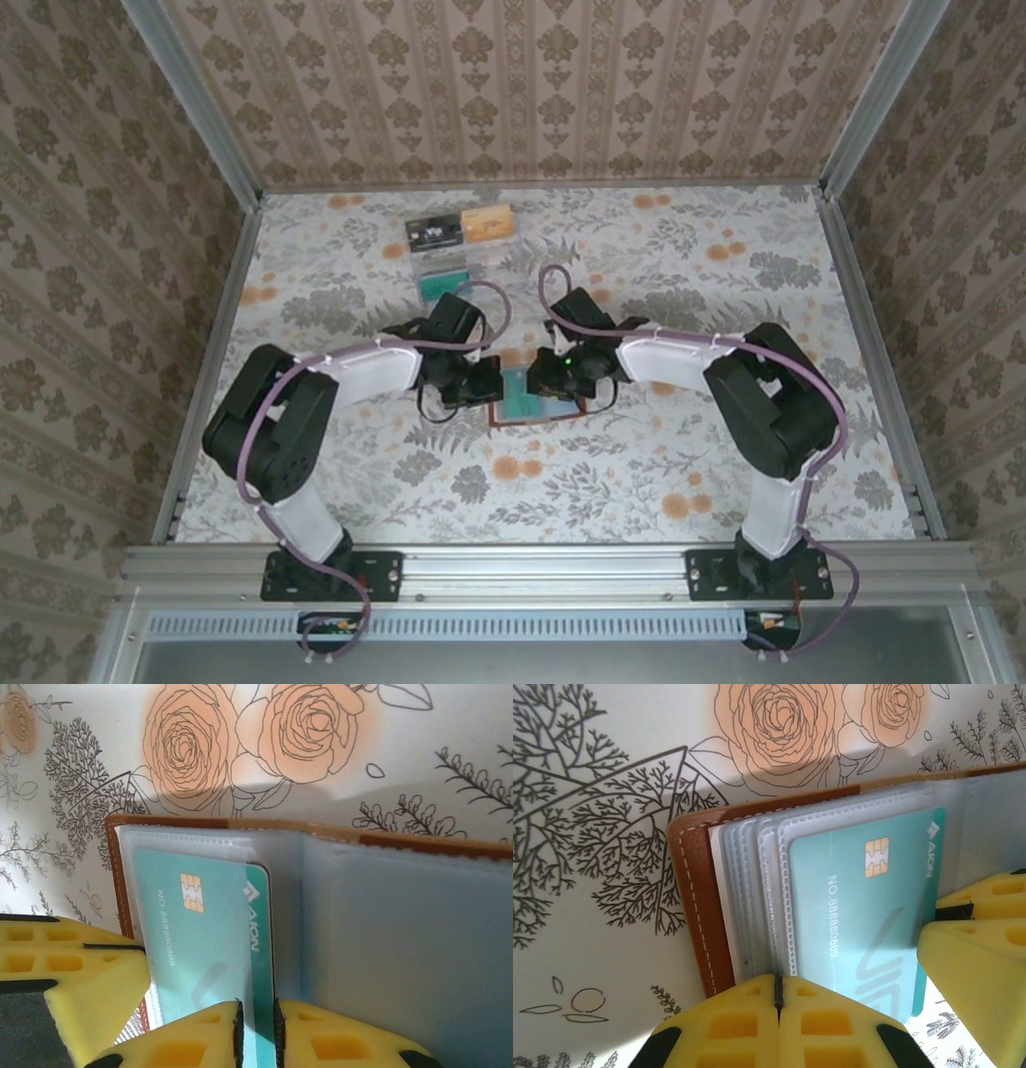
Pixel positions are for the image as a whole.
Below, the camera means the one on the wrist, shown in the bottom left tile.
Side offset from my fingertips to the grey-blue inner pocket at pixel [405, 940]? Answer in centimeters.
right 2.9

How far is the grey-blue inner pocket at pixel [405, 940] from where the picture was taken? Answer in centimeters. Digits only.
6.5

